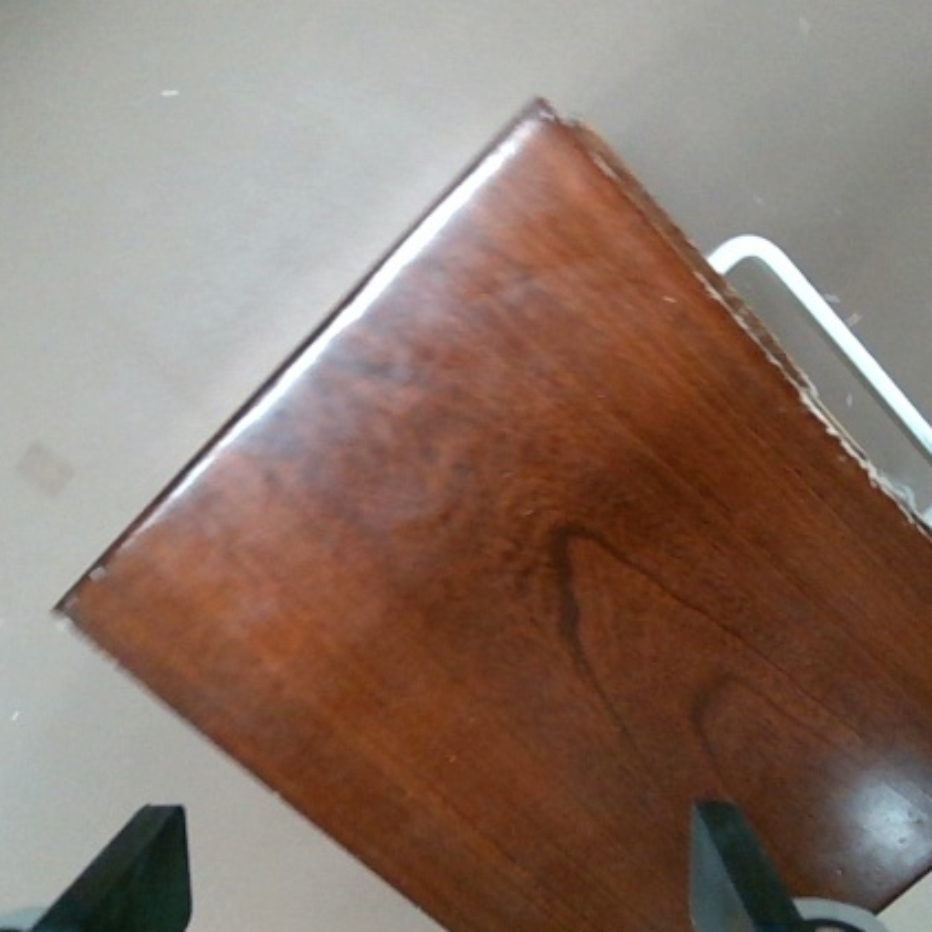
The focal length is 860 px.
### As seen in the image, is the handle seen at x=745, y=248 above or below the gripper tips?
The handle seen at x=745, y=248 appears above the gripper tips in the image.

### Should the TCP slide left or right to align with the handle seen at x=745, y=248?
Right, as far as I can tell.

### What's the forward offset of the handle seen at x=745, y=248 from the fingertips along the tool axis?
Roughly 20.9 cm ahead of the tips.

